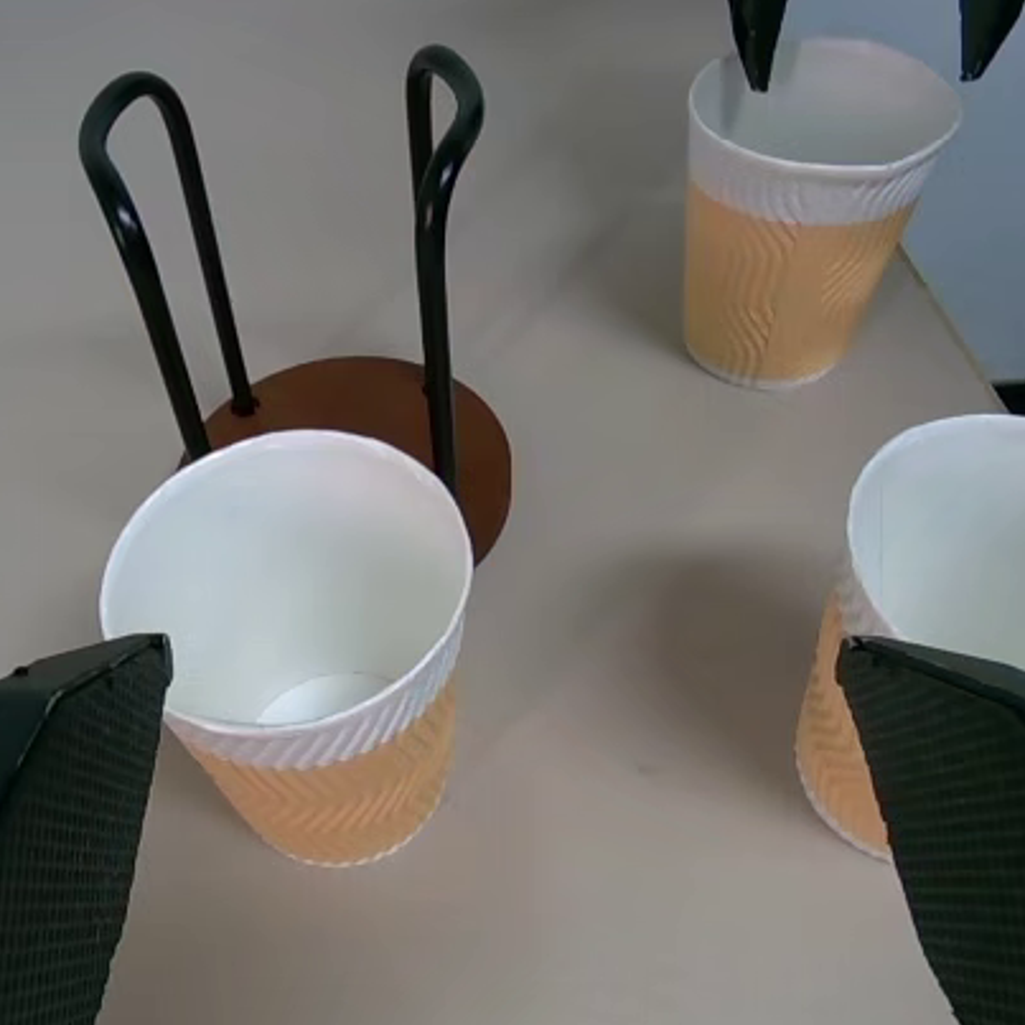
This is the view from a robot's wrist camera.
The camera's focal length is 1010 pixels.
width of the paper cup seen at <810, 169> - 60 mm
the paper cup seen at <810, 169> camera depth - 259 mm
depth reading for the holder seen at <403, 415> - 323 mm
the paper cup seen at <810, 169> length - 100 mm
